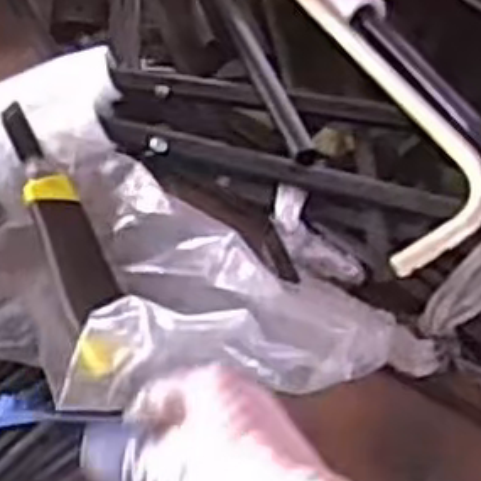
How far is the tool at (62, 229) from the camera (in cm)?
67.0
